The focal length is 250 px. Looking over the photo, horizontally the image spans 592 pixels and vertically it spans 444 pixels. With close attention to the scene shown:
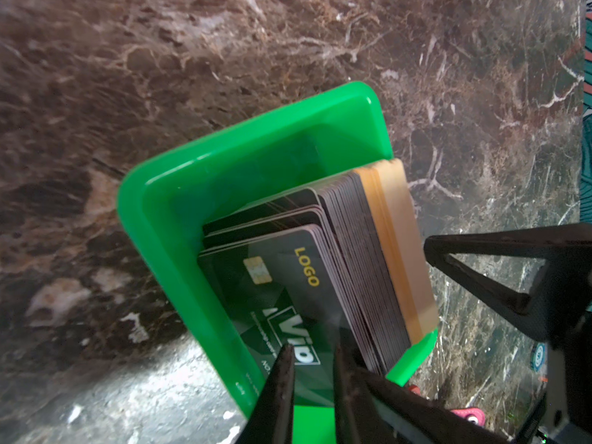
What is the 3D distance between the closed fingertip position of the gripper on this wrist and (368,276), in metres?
0.036

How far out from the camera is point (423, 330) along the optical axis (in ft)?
0.384

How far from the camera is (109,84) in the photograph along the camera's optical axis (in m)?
0.092

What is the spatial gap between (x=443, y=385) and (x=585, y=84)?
544mm

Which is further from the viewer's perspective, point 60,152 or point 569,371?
point 569,371

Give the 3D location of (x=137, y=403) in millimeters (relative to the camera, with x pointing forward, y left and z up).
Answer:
(106, 63, -68)

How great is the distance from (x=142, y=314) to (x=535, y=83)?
1.345 ft

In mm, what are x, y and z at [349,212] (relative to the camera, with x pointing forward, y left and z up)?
(89, -20, 4)

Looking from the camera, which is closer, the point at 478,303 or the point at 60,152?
the point at 60,152

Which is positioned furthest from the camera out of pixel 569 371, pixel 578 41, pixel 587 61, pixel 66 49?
pixel 587 61

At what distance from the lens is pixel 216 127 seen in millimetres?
110

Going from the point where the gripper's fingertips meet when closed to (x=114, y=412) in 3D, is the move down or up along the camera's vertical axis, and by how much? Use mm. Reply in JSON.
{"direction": "down", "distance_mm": 20}

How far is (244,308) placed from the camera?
10.6cm

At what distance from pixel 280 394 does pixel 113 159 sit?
0.094 metres

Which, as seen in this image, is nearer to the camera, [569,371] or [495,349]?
[569,371]

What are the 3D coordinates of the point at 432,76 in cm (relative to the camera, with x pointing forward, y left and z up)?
(17.5, -10.2, 10.1)

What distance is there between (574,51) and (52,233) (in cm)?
56.2

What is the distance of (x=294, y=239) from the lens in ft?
0.276

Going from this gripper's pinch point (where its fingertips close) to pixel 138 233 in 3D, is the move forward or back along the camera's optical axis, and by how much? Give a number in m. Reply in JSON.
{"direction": "back", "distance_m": 0.030}

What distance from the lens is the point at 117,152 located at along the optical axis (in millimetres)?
95

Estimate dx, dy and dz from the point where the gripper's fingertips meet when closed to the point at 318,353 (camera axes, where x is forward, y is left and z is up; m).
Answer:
(0.007, -0.004, -0.002)

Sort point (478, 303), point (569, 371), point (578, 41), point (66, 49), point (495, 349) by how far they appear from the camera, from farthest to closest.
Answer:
point (578, 41)
point (495, 349)
point (478, 303)
point (569, 371)
point (66, 49)

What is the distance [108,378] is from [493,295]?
19.5 centimetres

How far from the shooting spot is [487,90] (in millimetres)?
214

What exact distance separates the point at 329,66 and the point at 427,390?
24.1 centimetres

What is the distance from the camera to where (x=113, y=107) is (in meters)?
0.093

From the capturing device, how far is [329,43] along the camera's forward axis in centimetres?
13.2
